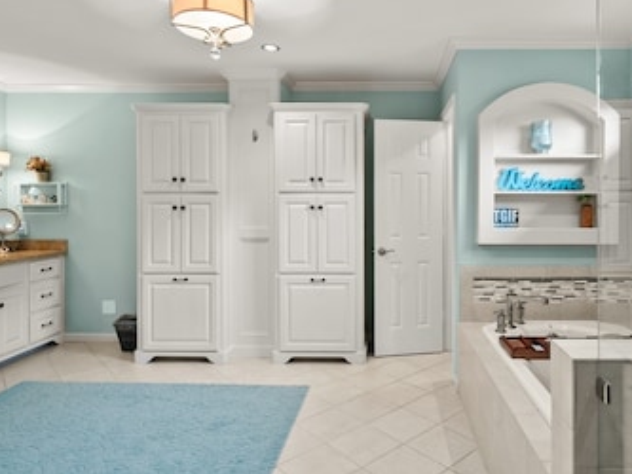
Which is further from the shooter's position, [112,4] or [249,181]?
[249,181]

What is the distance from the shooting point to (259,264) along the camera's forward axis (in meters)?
4.08

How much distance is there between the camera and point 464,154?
117 inches

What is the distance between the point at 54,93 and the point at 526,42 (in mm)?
4359

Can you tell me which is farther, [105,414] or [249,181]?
[249,181]

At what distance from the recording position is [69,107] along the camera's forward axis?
4.70 metres

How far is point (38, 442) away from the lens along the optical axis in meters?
2.79

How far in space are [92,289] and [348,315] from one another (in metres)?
2.62

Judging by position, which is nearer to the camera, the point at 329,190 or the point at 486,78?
the point at 486,78

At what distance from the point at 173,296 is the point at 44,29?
215 centimetres

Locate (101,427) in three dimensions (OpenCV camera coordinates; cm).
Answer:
(-121, 111, 293)

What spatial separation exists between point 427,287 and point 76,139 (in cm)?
366

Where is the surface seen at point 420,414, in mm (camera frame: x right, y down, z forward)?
(679, 1104, 2781)

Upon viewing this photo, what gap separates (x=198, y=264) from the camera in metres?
4.01

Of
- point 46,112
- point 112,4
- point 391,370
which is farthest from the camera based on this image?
point 46,112

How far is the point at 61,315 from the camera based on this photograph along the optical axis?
15.6 feet

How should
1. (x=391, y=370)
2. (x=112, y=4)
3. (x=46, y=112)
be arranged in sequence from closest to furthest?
1. (x=112, y=4)
2. (x=391, y=370)
3. (x=46, y=112)

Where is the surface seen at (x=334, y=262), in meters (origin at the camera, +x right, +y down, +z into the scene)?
(0.20, 0.20, 3.75)

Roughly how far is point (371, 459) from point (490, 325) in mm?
1158

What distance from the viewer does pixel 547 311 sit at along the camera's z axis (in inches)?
113

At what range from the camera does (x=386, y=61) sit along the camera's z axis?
3522 mm

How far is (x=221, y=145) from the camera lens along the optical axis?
3.87 metres

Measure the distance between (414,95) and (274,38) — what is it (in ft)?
5.21
